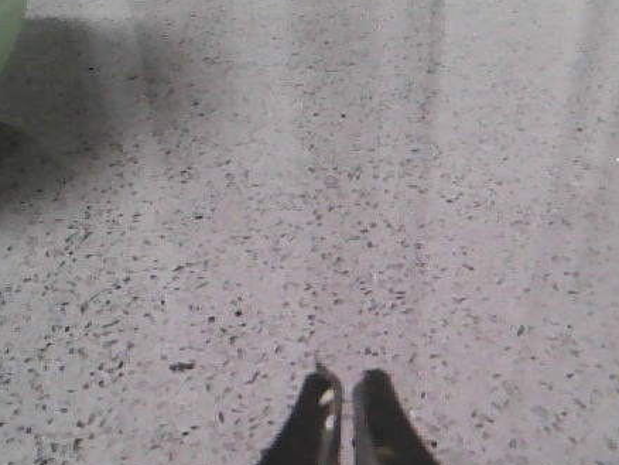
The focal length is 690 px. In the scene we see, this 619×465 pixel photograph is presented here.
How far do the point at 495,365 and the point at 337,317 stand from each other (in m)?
0.04

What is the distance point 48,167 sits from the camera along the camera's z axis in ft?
0.87

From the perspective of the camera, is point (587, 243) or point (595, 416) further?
point (587, 243)

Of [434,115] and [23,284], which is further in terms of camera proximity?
[434,115]

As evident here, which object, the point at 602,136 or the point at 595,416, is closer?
the point at 595,416

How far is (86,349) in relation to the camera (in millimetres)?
188

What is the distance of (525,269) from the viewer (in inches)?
8.16

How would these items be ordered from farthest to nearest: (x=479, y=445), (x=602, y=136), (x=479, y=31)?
(x=479, y=31)
(x=602, y=136)
(x=479, y=445)

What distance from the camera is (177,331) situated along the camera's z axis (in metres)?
0.19

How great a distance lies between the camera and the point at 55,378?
0.592 feet

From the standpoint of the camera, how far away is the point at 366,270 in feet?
0.69

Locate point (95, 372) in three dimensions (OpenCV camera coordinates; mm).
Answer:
(-55, 36, 182)

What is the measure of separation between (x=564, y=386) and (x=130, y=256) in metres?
0.13

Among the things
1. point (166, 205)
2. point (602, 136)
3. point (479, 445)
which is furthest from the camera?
point (602, 136)

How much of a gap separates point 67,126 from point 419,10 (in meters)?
0.20

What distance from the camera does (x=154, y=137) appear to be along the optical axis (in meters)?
0.28

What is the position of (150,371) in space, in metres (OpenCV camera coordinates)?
(-0.041, 0.036, 0.181)

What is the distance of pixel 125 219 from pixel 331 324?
8.6 centimetres

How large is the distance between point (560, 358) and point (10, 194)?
0.624ft

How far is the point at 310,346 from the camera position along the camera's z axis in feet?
0.61

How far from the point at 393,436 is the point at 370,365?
90 mm

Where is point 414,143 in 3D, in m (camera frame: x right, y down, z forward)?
(0.041, -0.035, 0.270)

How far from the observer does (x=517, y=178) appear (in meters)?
0.25
